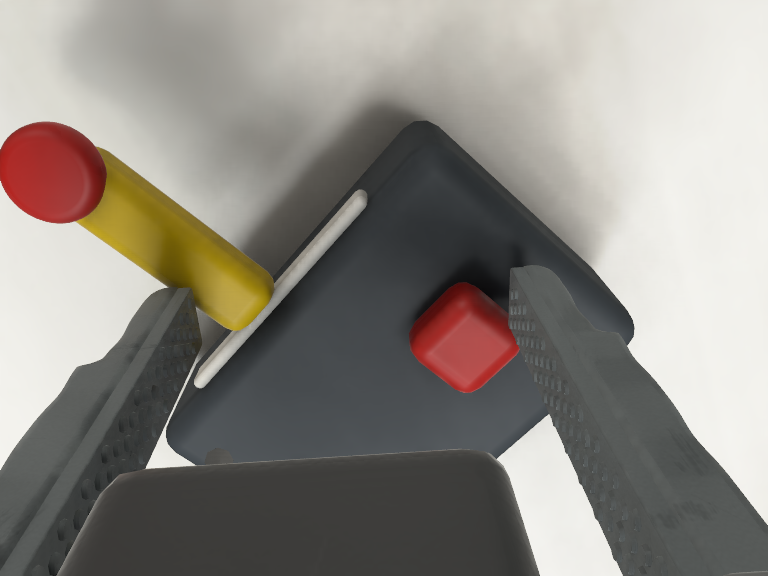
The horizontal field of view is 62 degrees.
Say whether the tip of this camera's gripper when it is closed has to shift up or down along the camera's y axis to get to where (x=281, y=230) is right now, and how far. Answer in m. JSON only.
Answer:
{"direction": "up", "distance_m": 0.025}

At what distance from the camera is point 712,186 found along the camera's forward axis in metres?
0.22

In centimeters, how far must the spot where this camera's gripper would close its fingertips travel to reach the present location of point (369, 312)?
1.7

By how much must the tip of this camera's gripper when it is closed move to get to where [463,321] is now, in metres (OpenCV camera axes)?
(0.029, 0.004, 0.003)

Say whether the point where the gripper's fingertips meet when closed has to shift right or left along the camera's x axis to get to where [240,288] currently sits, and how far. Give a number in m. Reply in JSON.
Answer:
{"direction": "left", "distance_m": 0.029}

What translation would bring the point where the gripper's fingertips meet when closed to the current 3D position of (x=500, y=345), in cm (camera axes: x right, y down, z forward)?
(3.9, 1.1, 0.6)

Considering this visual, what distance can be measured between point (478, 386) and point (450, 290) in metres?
0.03

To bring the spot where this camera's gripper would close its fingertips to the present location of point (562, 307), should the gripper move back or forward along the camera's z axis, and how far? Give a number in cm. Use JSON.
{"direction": "back", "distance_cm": 2.7}

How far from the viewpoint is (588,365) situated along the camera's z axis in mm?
119

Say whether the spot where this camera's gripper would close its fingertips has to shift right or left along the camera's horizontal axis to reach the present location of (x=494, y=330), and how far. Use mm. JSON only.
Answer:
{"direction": "right", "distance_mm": 38}

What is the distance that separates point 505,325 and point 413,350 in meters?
0.03

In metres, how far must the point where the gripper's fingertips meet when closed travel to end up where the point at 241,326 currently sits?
0.03

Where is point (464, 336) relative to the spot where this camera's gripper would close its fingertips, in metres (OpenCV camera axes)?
(0.030, 0.008, 0.005)

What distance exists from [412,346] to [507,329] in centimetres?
2.6

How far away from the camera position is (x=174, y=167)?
0.22 m

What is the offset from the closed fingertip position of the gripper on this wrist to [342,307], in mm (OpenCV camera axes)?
(-4, 1, 15)

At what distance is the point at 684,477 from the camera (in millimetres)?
90

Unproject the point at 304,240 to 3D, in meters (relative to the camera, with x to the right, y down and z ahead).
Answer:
(-0.028, -0.017, 0.228)

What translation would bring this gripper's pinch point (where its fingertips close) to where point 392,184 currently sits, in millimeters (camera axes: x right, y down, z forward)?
(10, -32, 4)

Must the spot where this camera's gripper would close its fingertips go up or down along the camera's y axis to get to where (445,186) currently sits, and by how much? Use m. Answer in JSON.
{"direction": "up", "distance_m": 0.031}
